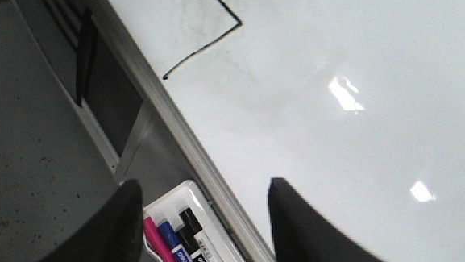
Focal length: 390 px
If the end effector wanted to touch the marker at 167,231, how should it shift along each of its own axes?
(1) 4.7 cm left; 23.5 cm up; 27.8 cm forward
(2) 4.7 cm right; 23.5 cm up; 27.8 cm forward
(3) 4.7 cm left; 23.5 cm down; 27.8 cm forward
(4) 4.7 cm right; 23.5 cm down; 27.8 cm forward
(3) 4.7 cm left; 23.5 cm down; 27.8 cm forward
